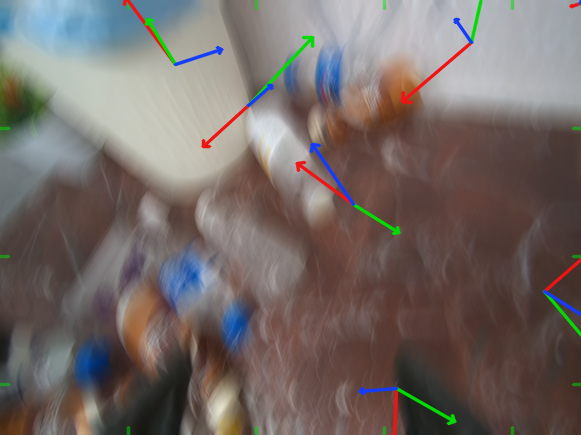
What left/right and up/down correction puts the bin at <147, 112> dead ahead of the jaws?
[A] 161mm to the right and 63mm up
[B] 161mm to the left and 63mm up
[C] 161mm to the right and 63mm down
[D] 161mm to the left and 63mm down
[B] 161mm to the left and 63mm up
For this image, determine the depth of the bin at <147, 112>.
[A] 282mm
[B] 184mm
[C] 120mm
[A] 282mm
